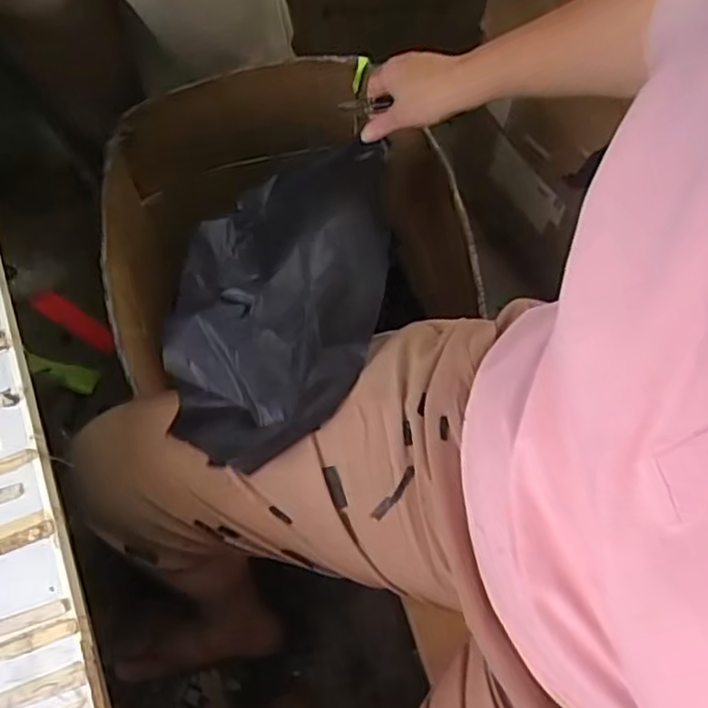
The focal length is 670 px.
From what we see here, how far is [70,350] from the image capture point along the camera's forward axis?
3.430ft

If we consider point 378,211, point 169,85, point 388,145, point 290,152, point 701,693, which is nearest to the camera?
point 701,693

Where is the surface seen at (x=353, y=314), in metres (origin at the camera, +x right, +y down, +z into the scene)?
(-0.003, -0.032, 0.555)

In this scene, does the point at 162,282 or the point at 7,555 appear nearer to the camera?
the point at 7,555

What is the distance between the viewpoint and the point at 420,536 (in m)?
0.51

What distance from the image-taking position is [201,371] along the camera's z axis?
0.51 meters

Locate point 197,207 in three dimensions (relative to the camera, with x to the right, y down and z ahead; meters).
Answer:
(-0.252, -0.233, 1.049)

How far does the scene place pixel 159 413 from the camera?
53.8 cm

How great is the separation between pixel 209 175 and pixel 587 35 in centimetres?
62.5

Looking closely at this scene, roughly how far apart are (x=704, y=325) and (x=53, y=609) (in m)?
0.38

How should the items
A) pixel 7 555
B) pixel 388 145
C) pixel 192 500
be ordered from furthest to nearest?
pixel 388 145 > pixel 192 500 > pixel 7 555

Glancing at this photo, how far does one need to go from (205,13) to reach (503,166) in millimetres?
591

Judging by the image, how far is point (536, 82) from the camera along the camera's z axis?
55.8 cm

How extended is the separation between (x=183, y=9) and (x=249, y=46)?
0.485ft

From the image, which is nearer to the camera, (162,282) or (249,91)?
(249,91)

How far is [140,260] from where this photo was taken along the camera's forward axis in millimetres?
1065

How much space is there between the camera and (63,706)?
378mm

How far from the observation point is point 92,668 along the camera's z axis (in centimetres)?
39.1

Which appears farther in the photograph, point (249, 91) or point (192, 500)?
point (249, 91)

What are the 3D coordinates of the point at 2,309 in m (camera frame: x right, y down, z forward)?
(-0.261, -0.033, 0.469)

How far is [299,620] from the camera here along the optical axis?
3.520 feet

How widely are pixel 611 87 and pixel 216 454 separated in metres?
0.41
